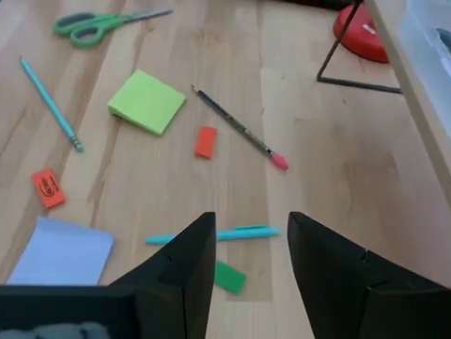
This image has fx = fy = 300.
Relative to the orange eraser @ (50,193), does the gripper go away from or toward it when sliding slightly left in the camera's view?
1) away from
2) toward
2)
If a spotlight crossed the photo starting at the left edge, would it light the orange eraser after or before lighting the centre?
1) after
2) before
2)
